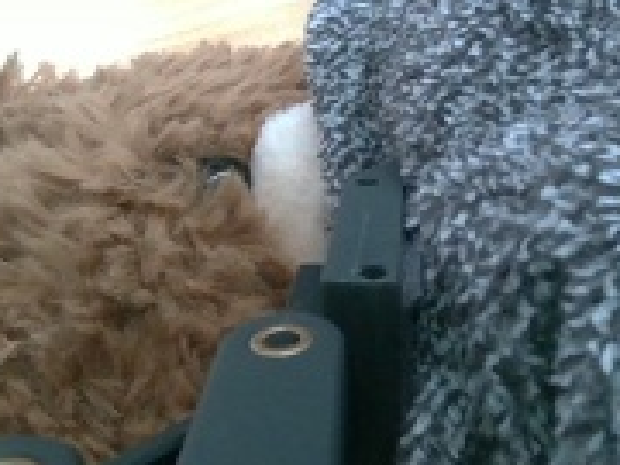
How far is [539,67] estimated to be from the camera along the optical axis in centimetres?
8.7

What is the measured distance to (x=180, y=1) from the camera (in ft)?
1.130

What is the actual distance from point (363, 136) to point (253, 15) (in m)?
0.259

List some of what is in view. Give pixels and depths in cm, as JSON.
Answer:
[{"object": "nubbly sock", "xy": [559, 170], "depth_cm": 7.7}]

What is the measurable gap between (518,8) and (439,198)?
0.026 metres

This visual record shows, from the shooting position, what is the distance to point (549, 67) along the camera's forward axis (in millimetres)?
86

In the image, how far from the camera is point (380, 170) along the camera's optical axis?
99 mm

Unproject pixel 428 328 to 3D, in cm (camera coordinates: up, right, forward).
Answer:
(-1.1, 1.3, 8.3)

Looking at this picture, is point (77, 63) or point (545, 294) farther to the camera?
point (77, 63)

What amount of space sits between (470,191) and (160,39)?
265mm

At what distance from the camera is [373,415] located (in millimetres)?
81

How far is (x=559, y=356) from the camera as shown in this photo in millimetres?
70

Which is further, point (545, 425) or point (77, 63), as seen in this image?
point (77, 63)

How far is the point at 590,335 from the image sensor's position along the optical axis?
6.8cm

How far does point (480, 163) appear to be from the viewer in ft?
0.274

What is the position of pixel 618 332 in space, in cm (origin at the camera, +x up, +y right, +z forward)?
(-1.0, 2.9, 6.7)

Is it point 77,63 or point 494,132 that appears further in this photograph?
point 77,63
